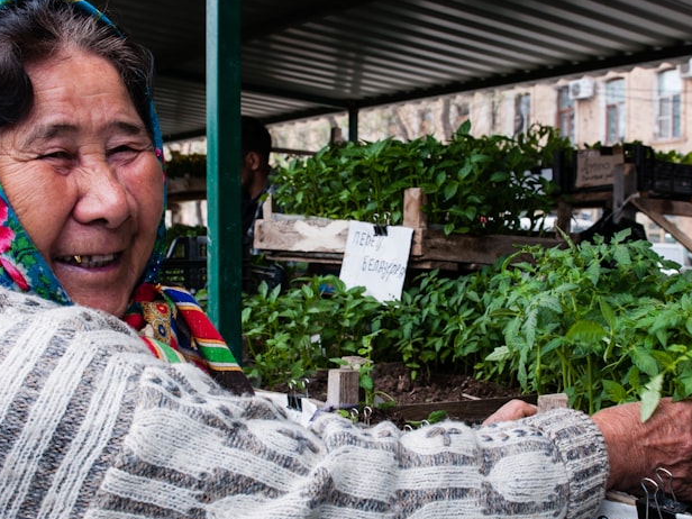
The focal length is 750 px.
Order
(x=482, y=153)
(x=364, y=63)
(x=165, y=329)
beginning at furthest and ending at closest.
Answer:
(x=364, y=63), (x=482, y=153), (x=165, y=329)

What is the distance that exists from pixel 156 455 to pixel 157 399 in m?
0.06

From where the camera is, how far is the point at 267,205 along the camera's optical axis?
4076 millimetres

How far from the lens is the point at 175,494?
846mm

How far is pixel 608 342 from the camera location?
1620 mm

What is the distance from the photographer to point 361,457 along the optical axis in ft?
3.13

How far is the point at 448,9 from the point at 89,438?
16.3 feet

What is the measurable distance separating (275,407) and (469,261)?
2326 millimetres

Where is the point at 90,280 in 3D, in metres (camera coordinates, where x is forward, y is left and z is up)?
(1.28, 0.43, -0.04)

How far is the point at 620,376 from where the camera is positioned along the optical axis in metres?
1.70

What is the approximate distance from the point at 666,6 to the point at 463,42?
1.65 metres

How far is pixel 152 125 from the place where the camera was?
146cm

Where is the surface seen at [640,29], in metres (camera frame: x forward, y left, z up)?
(5.38, -2.14, 1.67)

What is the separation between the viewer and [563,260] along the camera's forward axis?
6.47 ft

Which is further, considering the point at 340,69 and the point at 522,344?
the point at 340,69

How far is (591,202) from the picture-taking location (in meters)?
5.35

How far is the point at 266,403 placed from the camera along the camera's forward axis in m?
1.01

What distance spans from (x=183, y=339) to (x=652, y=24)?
4791 millimetres

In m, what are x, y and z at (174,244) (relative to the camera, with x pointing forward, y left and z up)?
(5.11, 1.16, 0.10)

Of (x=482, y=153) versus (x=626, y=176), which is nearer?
(x=482, y=153)

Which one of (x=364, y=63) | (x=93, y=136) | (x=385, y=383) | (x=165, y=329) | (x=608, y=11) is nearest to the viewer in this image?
(x=93, y=136)

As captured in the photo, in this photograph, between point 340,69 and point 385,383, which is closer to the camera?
point 385,383

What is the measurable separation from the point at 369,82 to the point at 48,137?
6.68m
